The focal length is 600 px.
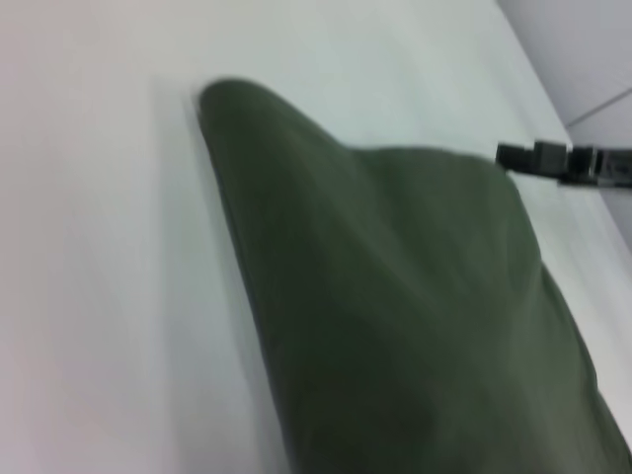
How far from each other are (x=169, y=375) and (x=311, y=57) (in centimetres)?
23.6

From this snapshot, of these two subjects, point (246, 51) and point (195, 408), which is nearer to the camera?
point (195, 408)

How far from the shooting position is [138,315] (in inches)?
7.87

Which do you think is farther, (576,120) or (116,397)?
(576,120)

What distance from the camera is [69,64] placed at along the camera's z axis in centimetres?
22.6

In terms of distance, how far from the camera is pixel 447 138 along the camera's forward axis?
48.2 centimetres

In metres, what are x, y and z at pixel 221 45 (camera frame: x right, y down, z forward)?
(-0.044, -0.098, 0.304)

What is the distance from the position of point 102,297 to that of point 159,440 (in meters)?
0.05

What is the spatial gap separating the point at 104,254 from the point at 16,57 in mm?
76

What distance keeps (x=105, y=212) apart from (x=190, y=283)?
3.9 cm

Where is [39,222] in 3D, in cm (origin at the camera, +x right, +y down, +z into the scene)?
(-8.4, -0.6, 18.9)

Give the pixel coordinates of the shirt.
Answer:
(395, 296)

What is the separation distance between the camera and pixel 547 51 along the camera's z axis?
0.86 m

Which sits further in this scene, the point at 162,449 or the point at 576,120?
the point at 576,120

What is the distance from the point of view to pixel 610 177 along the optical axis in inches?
18.83

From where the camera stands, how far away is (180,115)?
25.9 centimetres

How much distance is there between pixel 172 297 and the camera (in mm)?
213

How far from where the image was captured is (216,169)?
25.8 cm
